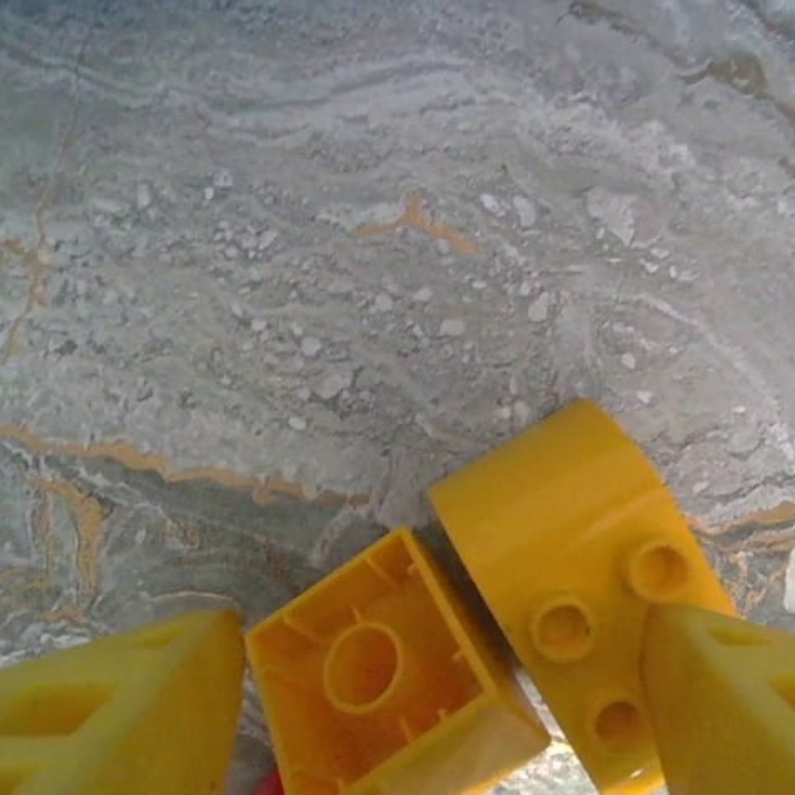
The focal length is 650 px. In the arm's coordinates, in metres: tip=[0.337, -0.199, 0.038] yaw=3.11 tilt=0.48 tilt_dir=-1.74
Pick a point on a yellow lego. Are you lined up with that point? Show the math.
Yellow lego: at (386, 694)
Where the gripper would land: (438, 636)
Error right in the image ≈ -0.007 m
Error up in the image ≈ -0.006 m
Image right, in the arm's axes = (cos(yaw), sin(yaw)) = (cos(3.11), sin(3.11)) = (-1.000, 0.032)
Image up, in the arm's axes = (-sin(yaw), cos(yaw)) = (-0.032, -1.000)
Move = error right × image right + error up × image up = -0.007 × (-1.000, 0.032) + (-0.006) × (-0.032, -1.000) = (0.007, 0.006) m
Target = tip + move = (0.337, -0.199) + (0.007, 0.006) = (0.344, -0.193) m
Length of the move = √(0.007² + 0.006²) = 0.009 m
Lined up (within 0.02 m)? 0.009 < 0.02, so yes
